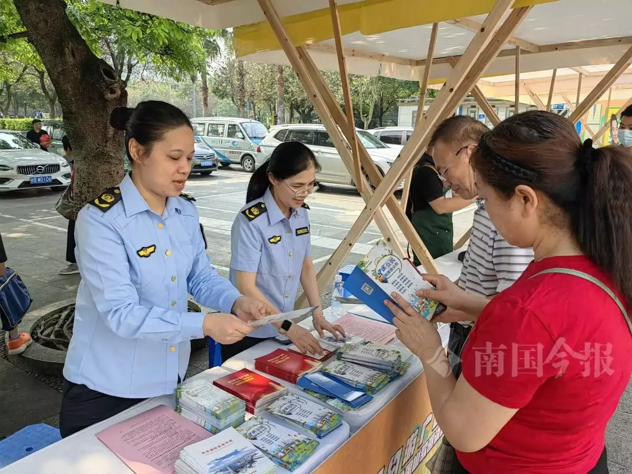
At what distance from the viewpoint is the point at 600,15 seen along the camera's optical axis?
3016 millimetres

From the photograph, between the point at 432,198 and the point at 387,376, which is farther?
the point at 432,198

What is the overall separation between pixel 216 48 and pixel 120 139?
21.9 meters

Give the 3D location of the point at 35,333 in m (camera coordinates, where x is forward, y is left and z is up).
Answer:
(3.58, 2.22, -0.76)

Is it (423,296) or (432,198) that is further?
(432,198)

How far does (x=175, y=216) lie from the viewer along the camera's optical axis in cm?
152

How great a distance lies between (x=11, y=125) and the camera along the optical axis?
2066 centimetres

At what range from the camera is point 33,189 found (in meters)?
10.6

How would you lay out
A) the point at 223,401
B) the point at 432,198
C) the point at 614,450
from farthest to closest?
the point at 432,198, the point at 614,450, the point at 223,401

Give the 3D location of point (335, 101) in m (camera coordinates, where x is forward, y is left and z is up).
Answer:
(3.08, -0.13, 0.92)

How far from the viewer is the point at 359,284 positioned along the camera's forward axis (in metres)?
1.35

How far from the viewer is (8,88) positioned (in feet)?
81.1

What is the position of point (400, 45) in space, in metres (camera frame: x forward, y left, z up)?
(3.97, -0.74, 1.68)

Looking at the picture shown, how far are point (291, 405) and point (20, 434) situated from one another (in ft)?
4.12

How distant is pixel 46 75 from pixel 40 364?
25.6 meters

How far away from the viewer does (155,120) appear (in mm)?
1389

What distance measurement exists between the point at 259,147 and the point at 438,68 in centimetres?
879

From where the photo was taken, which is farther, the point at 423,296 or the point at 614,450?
the point at 614,450

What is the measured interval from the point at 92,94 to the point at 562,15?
10.4ft

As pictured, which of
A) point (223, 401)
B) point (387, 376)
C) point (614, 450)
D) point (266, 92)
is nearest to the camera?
point (223, 401)

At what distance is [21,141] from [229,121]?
6142mm

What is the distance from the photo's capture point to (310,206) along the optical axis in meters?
9.71

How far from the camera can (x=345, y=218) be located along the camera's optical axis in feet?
28.1
